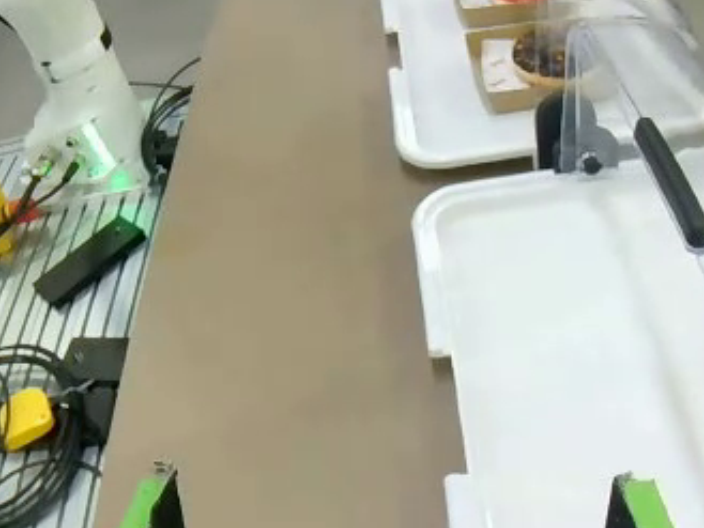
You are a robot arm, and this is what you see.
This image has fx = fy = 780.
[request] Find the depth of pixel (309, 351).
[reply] about 0.599 m
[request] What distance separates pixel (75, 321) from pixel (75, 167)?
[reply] about 0.259 m
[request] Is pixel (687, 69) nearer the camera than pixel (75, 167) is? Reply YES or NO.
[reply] YES
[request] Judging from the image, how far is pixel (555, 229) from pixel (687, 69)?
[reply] about 0.200 m
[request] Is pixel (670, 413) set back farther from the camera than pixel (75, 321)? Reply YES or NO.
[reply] NO
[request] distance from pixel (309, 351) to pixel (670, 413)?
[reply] about 0.274 m
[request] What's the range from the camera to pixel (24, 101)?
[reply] about 2.960 m
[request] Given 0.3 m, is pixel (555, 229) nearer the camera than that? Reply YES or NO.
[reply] NO
